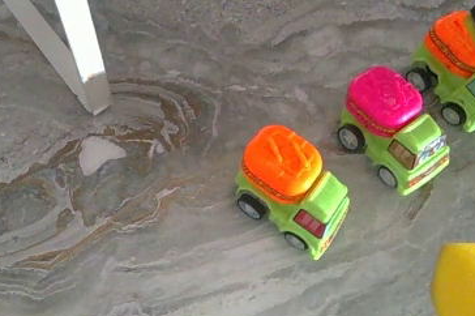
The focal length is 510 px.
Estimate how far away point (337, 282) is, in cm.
21.2
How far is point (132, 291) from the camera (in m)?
0.210
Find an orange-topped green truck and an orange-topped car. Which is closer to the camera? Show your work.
Orange-topped green truck: pixel (448, 64), depth ≈ 23.9 cm
Orange-topped car: pixel (282, 180), depth ≈ 19.9 cm
Compare the depths: 19.9 < 23.9
Closer to the camera: orange-topped car
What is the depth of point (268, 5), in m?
0.289
